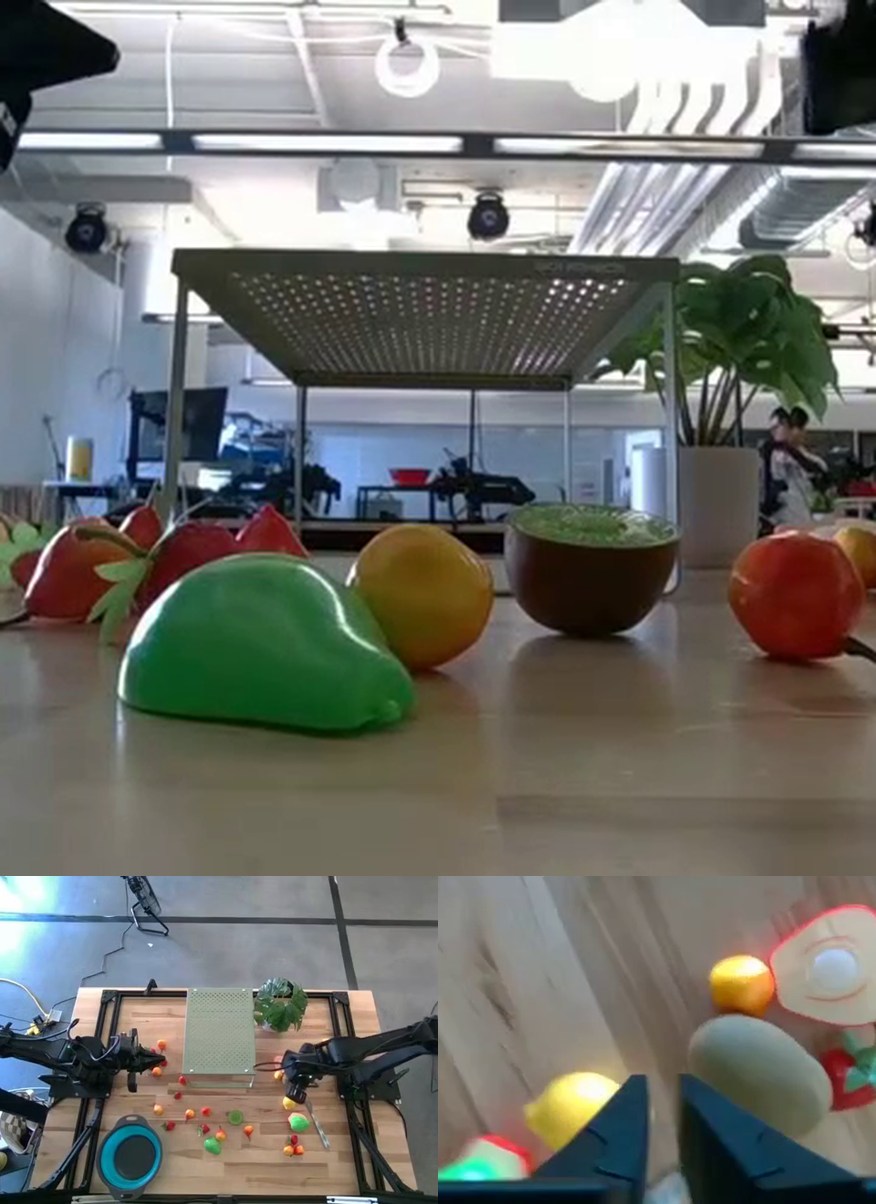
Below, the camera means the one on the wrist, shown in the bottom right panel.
What's the distance from the claw tips to the yellow fruit located at (570, 1105)? Roughly is fine.
~4 inches
Give the straight-line distance between the olive-brown fruit located at (760, 1075) and the tool tip. Roughly is fine.
~3 inches
